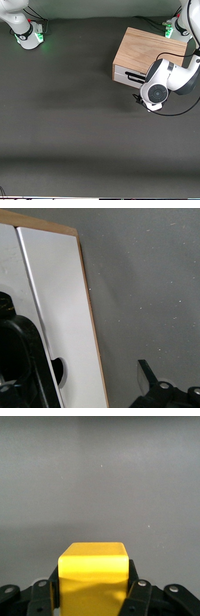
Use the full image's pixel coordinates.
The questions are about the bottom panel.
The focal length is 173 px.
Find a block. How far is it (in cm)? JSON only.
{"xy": [93, 567], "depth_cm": 11.7}
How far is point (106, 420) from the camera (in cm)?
47.7
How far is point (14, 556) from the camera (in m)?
0.563
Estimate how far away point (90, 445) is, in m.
0.490
